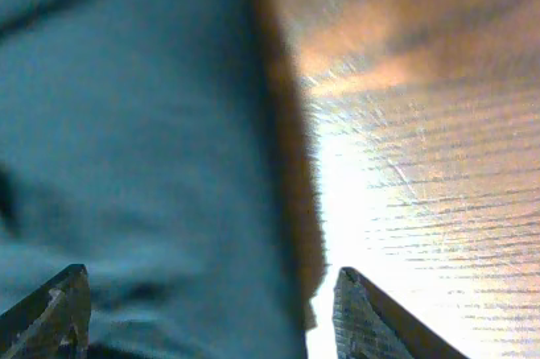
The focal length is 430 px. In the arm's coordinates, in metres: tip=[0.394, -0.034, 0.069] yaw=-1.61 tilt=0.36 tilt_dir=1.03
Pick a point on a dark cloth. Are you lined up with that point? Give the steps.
Dark cloth: at (33, 120)
Spot straight below the gripper: (278, 180)
Gap right in the image ≈ -0.118 m
Gap up in the image ≈ 0.015 m
Image right, in the arm's axes = (cos(yaw), sin(yaw)) = (cos(-1.61), sin(-1.61)) = (-0.039, -0.999)
Image up, in the arm's axes = (-sin(yaw), cos(yaw)) = (0.999, -0.039)
Move = gap right * image right + gap up * image up = -0.118 * (-0.039, -0.999) + 0.015 * (0.999, -0.039) = (0.020, 0.117) m
Target = tip + move = (0.394, -0.034) + (0.020, 0.117) = (0.414, 0.083) m
Distance to move = sqrt(0.020^2 + 0.117^2) = 0.119 m
Lined up (within 0.02 m)? 0.119 >= 0.02, so no
